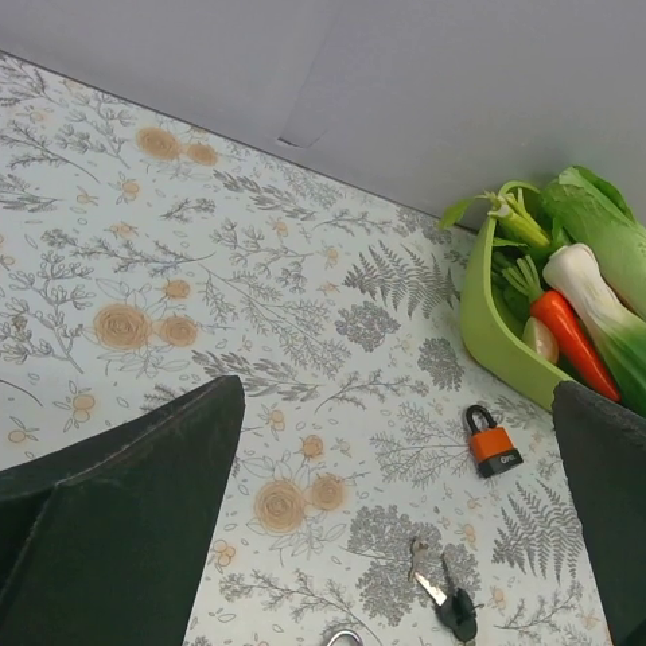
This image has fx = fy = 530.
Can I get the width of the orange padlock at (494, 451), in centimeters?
~3.9 cm
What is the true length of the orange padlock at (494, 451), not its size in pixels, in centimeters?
~7.4 cm
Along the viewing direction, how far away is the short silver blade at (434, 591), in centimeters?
~42.9 cm
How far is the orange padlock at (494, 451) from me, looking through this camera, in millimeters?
~511 mm
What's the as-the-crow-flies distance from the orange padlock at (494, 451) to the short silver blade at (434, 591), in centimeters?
~14.1 cm
